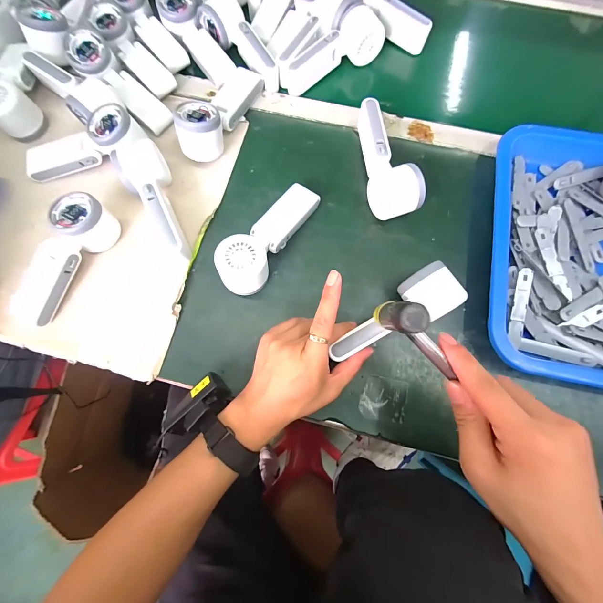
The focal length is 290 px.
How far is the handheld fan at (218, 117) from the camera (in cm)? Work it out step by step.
Endpoints: (243, 67), (186, 157)
Real span ≈ 14.6 cm
Span in pixels = √((243 - 186)² + (157 - 67)²) = 107 px
Distance from the camera = focal length · real span / span in pixels = 290 · 14.6 / 107 = 39.6 cm
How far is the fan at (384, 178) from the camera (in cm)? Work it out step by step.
Endpoints: (373, 97), (390, 219)
Real span ≈ 16.0 cm
Span in pixels = √((390 - 373)² + (219 - 97)²) = 123 px
Distance from the camera = focal length · real span / span in pixels = 290 · 16.0 / 123 = 37.7 cm
